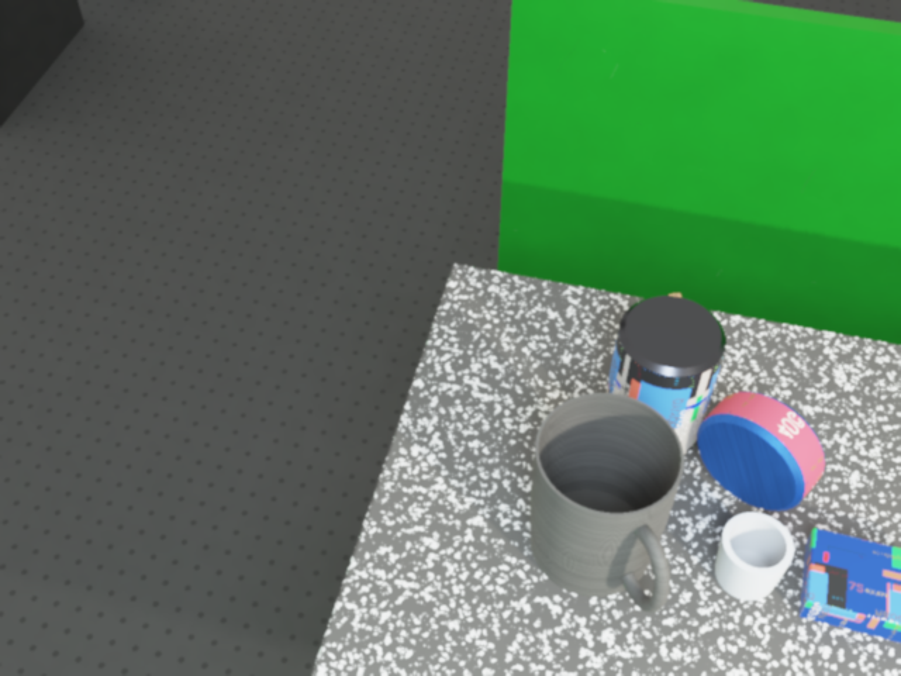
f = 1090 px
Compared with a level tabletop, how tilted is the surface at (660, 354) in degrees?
0 degrees
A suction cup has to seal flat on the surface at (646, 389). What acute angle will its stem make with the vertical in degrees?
90 degrees
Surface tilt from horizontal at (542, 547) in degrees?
87 degrees
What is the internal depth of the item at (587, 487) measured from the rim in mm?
109 millimetres
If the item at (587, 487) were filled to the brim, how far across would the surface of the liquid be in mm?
89 millimetres
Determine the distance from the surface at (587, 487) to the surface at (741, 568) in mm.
128 millimetres
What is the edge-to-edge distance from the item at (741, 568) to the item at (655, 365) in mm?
75 millimetres
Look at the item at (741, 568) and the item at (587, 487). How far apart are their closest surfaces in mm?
38 millimetres
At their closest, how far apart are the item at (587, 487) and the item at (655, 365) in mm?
31 millimetres
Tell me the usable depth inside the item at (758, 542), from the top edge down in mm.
38 millimetres
